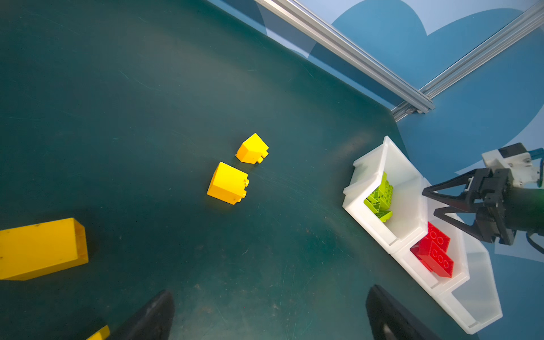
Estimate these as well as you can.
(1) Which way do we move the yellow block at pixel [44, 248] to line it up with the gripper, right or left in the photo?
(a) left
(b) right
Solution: b
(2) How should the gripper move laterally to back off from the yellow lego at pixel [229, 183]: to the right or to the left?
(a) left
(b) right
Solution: b
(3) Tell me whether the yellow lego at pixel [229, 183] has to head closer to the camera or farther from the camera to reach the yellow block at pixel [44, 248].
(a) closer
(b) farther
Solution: a
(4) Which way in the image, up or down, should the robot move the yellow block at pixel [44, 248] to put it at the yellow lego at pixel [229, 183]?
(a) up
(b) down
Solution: a
